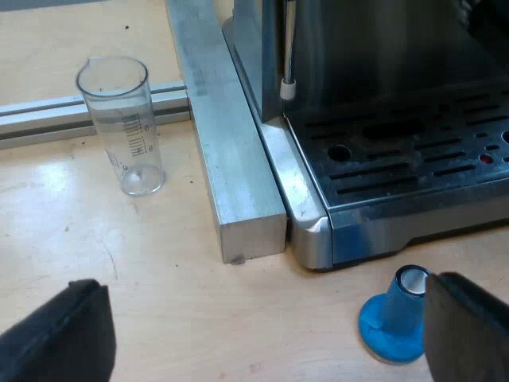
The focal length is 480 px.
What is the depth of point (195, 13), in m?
0.550
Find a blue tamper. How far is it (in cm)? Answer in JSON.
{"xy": [390, 318], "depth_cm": 31.8}
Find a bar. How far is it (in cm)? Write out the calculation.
Location: (231, 159)
Opposite edges: (197, 133), (253, 120)
Apparent span = √((253 - 197)² + (133 - 120)²) = 57 px
True span ≈ 5.0 cm
Depth = focal length · true span / apparent span = 480 · 5.0 / 57 = 42.1 cm
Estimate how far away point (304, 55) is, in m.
0.378
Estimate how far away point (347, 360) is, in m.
0.334
